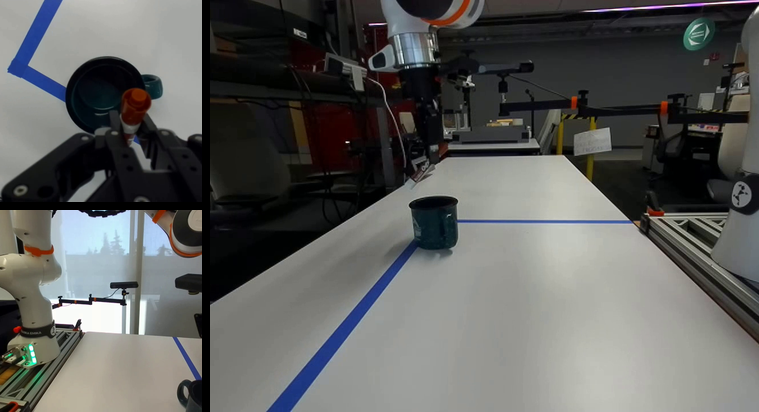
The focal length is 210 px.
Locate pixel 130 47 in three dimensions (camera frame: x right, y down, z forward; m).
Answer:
(0.048, -0.088, 0.339)

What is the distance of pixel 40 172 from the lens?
0.091 m

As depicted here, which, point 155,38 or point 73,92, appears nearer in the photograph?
point 73,92

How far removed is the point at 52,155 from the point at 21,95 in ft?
0.916

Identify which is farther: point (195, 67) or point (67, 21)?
point (195, 67)

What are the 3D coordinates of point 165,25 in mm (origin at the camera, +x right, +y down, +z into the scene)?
(101, -120, 333)

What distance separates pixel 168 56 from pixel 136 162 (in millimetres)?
287

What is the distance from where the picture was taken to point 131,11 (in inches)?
12.80

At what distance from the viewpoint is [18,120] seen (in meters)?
0.367

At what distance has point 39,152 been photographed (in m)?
0.385

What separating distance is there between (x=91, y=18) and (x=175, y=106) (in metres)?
0.205

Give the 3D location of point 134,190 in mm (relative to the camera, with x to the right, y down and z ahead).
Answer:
(12, 32, 74)

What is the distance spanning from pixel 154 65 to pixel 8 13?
250mm

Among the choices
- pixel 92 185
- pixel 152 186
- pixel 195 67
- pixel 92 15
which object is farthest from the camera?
pixel 92 185

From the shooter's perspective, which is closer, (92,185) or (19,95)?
(19,95)

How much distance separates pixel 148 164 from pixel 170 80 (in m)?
0.251

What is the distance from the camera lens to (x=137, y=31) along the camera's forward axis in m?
0.333

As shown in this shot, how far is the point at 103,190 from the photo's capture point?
8.5cm

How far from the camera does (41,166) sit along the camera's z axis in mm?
95

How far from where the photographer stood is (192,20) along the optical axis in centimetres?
33.3

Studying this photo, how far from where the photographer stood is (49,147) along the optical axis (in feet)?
1.256

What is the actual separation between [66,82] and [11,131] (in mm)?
141

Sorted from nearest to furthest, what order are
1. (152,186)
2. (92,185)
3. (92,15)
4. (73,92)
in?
(152,186) → (73,92) → (92,15) → (92,185)
